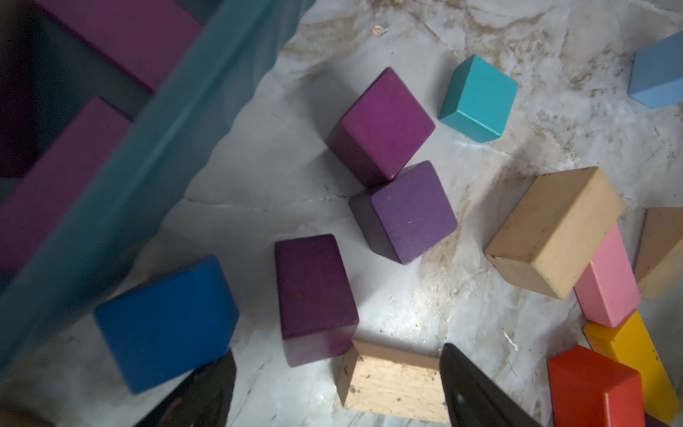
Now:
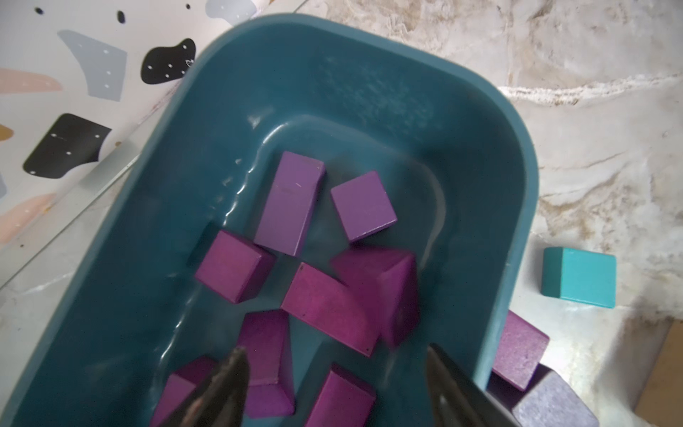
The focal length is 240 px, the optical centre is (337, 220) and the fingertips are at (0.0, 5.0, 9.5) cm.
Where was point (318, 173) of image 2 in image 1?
out of view
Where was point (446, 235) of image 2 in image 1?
out of view
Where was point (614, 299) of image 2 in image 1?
[501, 138]
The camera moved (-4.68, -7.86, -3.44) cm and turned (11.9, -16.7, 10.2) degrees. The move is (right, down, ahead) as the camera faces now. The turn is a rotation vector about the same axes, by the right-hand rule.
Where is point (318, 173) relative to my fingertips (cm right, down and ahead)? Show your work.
Same point in image 1: out of view, so can't triangulate
Estimated depth ≈ 14.9 cm
Right of the camera ≈ -1.2 cm
Down from the camera ≈ -2.7 cm
Offset = (right, down, depth) - fingertips = (-1.2, -2.7, 14.9) - (0.0, 5.0, 9.5) = (-1.2, -7.7, 5.4) cm
If I closed now, would that point be between the fingertips? no
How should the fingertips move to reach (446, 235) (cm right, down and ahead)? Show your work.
Same point in image 1: out of view, so can't triangulate
Estimated depth ≈ 14.6 cm
Right of the camera = (x - centre x) · depth / focal length = (446 - 337) · 14.6 / 240 = 6.6 cm
Down from the camera = (y - centre y) · depth / focal length = (235 - 220) · 14.6 / 240 = 0.9 cm
Offset = (right, down, depth) - fingertips = (6.6, 0.9, 14.6) - (0.0, 5.0, 9.5) = (6.6, -4.1, 5.1) cm
If I closed now, would that point be between the fingertips? no
